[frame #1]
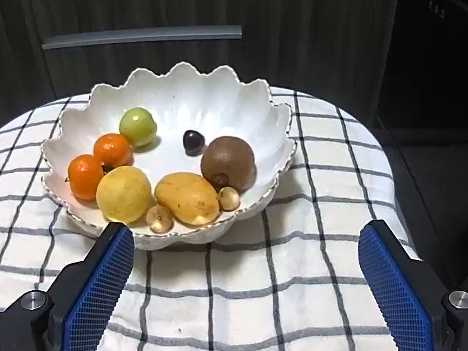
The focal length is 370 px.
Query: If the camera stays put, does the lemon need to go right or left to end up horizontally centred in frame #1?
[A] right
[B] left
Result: [A] right
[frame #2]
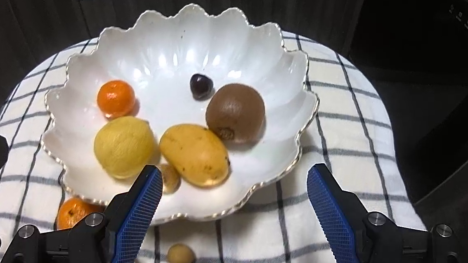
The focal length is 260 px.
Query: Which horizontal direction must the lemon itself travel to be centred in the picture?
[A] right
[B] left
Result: [A] right
